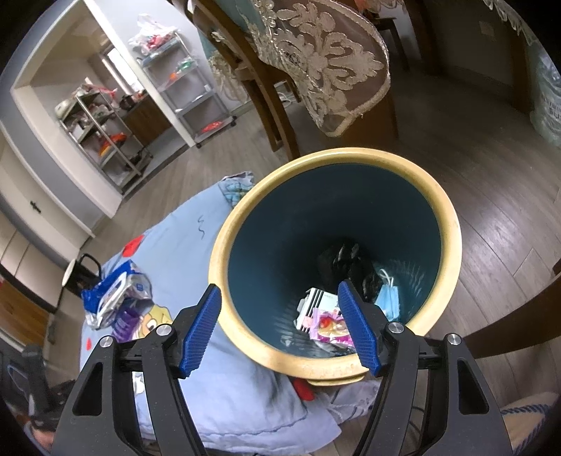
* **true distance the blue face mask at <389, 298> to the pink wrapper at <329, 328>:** 127 mm.
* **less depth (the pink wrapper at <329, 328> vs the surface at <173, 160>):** The pink wrapper at <329, 328>.
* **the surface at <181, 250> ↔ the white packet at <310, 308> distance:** 228 mm.
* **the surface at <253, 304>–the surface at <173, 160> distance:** 1761 mm.
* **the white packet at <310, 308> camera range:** 314 mm.
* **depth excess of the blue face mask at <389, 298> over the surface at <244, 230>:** 57 mm.
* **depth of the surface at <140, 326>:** 272 mm.
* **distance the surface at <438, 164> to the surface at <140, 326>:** 806 mm.
